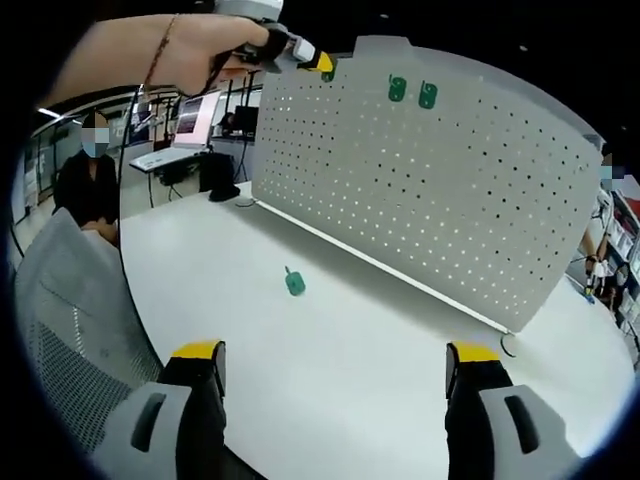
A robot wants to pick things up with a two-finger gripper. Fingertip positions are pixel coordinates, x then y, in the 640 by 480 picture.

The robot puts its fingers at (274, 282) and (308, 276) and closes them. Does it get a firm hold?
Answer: Yes

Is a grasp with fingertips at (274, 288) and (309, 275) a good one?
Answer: Yes

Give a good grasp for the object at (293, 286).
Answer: [[279, 284], [305, 278]]

